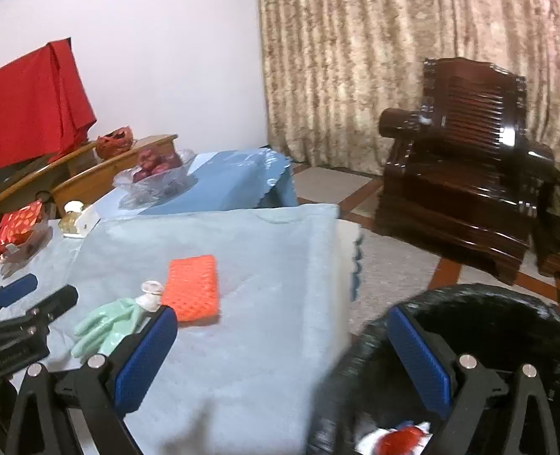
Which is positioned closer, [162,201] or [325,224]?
[325,224]

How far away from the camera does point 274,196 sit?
1006 mm

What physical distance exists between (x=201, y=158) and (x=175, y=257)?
68.7 centimetres

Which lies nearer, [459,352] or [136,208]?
[459,352]

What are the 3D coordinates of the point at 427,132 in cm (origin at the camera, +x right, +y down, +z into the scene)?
(88.6, -58.7, 129.6)

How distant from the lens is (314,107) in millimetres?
2042

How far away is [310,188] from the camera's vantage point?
72.99 inches

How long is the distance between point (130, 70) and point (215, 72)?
0.747 m

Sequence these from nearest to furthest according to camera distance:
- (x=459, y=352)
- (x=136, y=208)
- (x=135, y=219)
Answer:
(x=459, y=352)
(x=135, y=219)
(x=136, y=208)

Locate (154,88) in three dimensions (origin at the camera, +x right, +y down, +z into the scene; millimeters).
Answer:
(-919, -1028, 1524)

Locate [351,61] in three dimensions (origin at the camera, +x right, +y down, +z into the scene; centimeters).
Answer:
(55.1, -130.3, 164.4)

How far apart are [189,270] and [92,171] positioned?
3.949 feet

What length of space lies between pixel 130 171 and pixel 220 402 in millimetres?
731

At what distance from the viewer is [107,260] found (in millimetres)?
419

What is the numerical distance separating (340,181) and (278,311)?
1761 millimetres

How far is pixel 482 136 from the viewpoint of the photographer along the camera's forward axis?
107.2 cm

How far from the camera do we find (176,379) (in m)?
0.213

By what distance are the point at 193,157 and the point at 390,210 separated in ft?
3.015

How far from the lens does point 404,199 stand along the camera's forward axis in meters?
1.080

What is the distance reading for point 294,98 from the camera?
83.71 inches

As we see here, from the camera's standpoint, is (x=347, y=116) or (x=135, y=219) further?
(x=347, y=116)

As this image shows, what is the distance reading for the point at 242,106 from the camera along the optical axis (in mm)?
2169

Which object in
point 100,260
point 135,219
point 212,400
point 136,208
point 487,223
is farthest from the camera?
point 487,223
